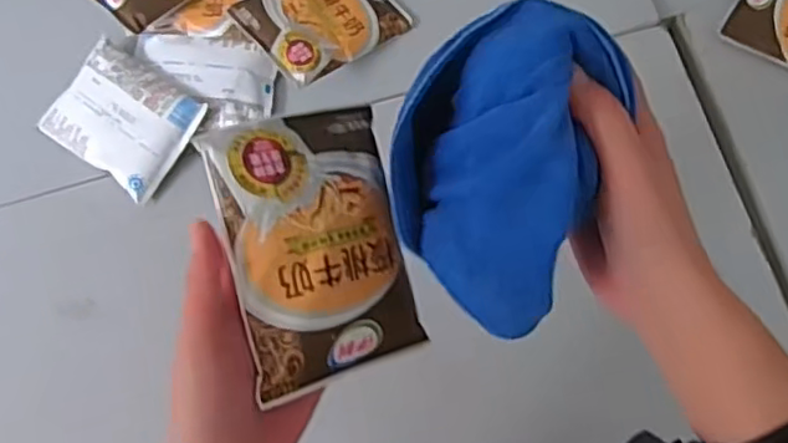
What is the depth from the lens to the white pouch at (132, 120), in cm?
62.4
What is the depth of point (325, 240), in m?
0.354
